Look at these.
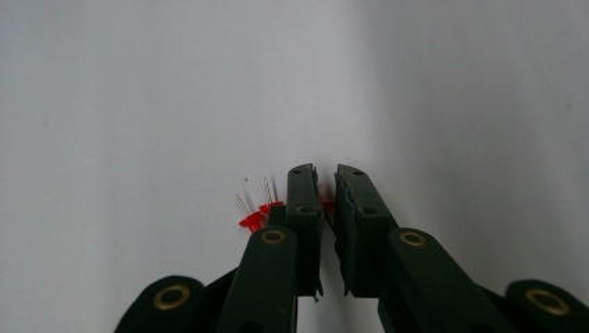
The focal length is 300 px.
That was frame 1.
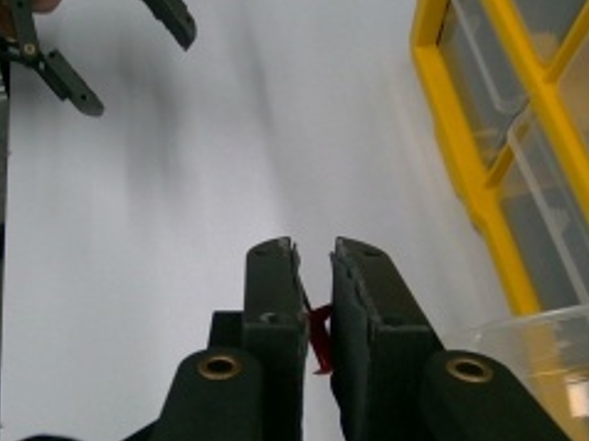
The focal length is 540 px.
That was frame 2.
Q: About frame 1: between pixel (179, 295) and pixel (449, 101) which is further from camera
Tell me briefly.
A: That's pixel (449, 101).
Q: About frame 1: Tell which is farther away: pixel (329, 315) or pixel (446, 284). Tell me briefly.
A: Pixel (329, 315) is the more distant one.
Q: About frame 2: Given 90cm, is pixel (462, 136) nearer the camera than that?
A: Yes.
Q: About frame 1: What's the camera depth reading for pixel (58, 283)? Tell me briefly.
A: 11.6cm.
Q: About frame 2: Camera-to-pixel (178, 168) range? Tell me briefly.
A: Approximately 38.8cm.
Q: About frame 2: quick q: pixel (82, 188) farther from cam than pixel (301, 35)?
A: No.
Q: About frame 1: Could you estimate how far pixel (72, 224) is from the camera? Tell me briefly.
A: Its depth is about 12.1cm.
